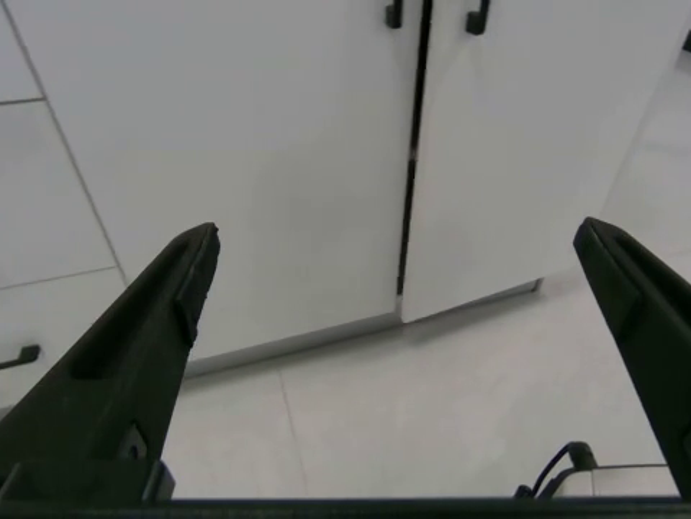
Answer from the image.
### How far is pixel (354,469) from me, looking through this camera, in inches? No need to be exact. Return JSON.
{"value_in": 27}

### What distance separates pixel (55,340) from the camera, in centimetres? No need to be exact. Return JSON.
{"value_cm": 63}

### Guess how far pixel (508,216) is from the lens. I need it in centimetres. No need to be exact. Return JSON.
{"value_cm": 70}

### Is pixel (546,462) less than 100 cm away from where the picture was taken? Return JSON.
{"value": true}

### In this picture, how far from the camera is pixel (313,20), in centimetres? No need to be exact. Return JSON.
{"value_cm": 47}

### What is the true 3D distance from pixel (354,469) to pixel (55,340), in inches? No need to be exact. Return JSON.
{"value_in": 18}

